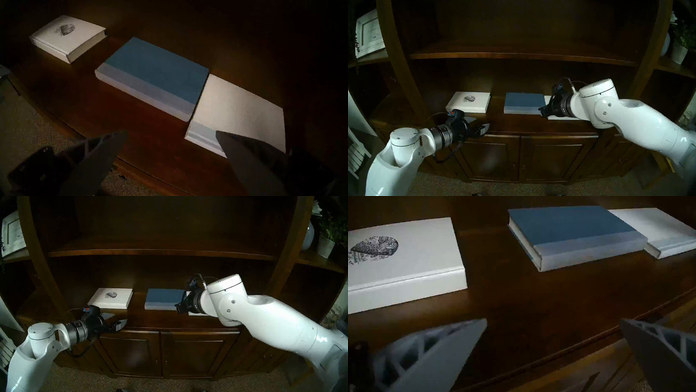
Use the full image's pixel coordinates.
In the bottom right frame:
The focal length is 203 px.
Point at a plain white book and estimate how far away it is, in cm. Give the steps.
Position in the image: (659, 228)
Edges: (615, 209), (688, 251)
Apparent size = sqrt((688 - 615)**2 + (251 - 209)**2) = 84 px
Physical size ~ 20.5 cm
Depth = focal length * physical size / apparent size = 203 * 20.5 / 84 = 49.5 cm
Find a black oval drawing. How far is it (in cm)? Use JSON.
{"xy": [377, 248], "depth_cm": 25.0}
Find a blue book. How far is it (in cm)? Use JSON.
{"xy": [572, 232], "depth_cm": 36.4}
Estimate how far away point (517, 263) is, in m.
0.322
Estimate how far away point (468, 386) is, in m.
0.172
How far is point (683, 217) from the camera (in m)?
0.596
